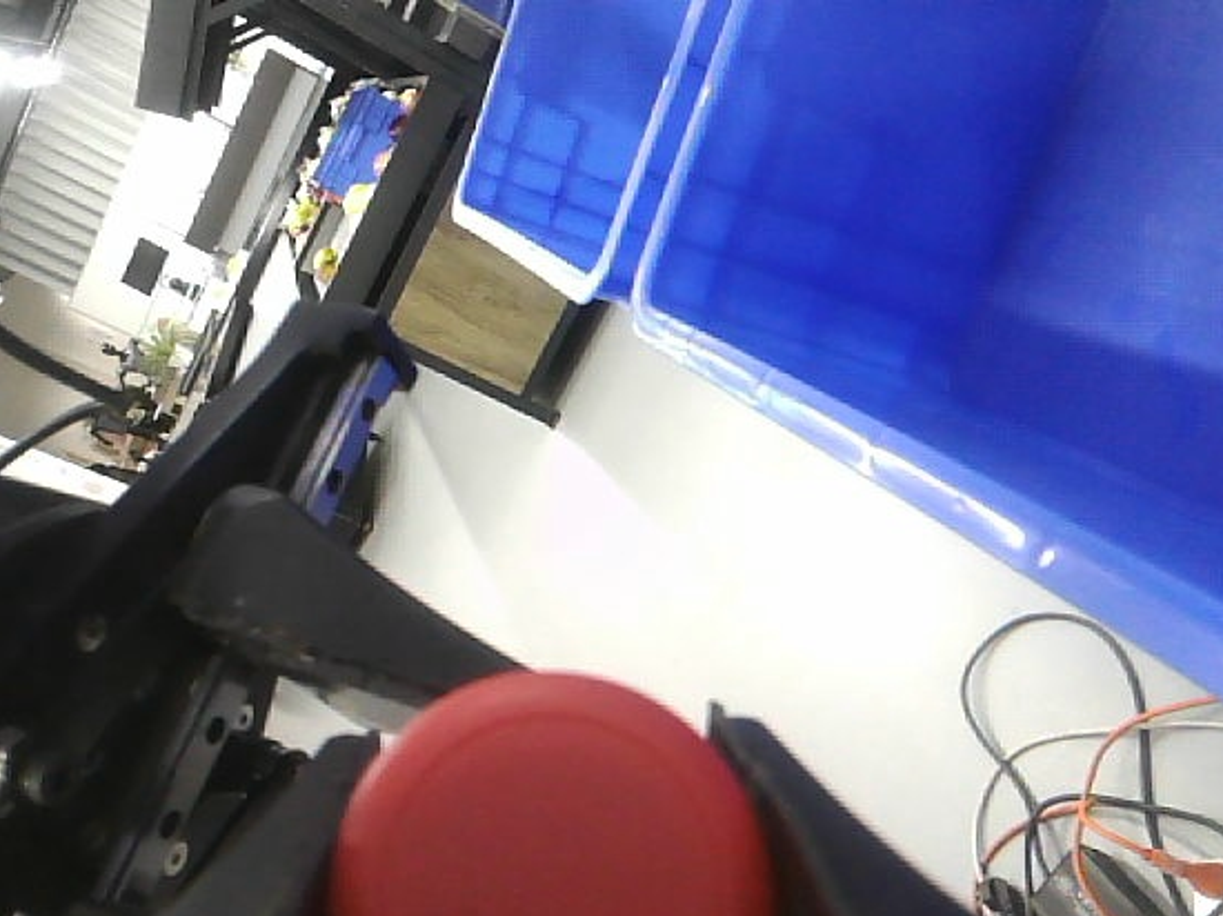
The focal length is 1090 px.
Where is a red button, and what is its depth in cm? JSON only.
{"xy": [554, 894], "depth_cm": 8.9}
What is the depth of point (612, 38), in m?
0.83
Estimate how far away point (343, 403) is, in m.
0.19
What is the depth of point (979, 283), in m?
0.51
